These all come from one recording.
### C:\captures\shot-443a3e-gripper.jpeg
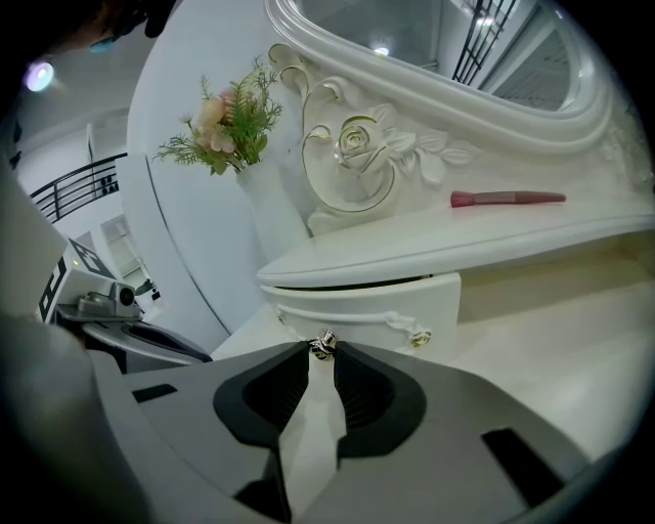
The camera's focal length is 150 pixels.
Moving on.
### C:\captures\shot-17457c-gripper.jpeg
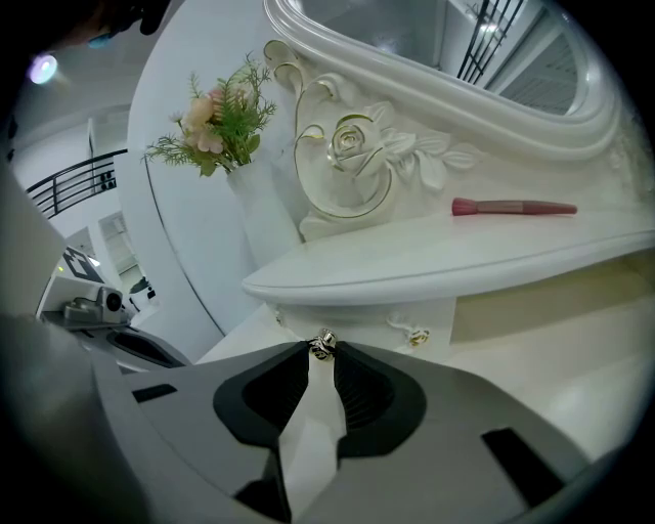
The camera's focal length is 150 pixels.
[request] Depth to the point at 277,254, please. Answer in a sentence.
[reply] The camera is 23.5 cm from the point at 277,254.
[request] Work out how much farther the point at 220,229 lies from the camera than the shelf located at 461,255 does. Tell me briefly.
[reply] About 36.8 cm further away.
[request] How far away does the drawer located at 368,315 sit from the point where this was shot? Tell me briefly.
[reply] 10.7 cm from the camera.
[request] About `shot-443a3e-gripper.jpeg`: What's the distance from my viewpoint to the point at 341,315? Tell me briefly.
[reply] Approximately 11.0 cm.
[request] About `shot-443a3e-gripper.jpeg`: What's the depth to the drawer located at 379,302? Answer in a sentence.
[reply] The camera is 9.8 cm from the drawer located at 379,302.
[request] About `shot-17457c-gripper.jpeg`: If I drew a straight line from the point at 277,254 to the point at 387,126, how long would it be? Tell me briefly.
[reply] Roughly 22.1 cm in a straight line.
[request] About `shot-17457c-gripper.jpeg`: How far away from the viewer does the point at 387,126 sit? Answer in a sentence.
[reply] The point at 387,126 sits about 12.5 cm away.
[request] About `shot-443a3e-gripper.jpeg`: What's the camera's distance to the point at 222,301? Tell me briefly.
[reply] 79.4 cm from the camera.
